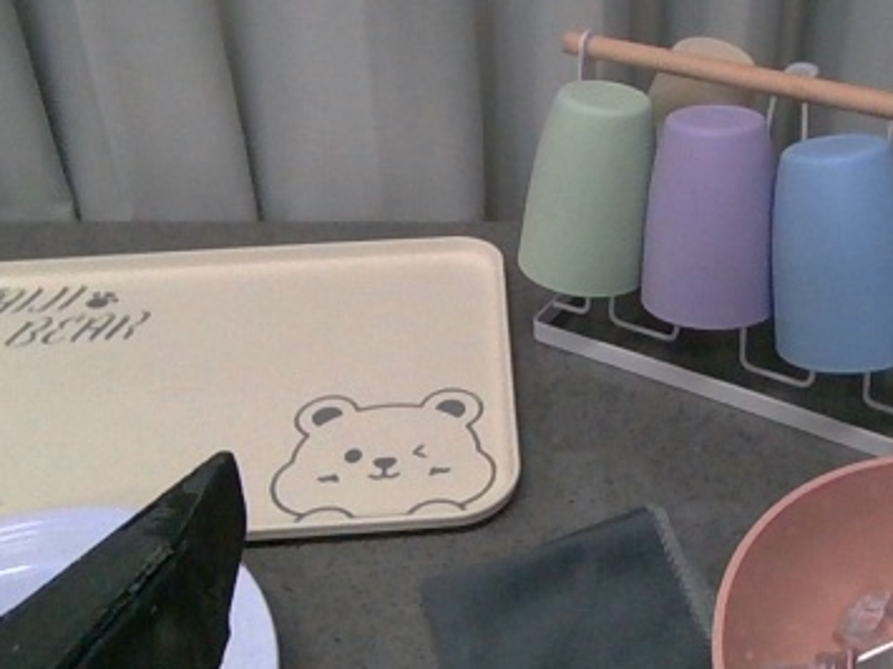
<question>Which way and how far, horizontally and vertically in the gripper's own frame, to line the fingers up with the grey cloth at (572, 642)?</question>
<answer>0.1 centimetres to the left; 29.0 centimetres down</answer>
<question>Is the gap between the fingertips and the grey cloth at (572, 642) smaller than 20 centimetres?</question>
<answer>no</answer>
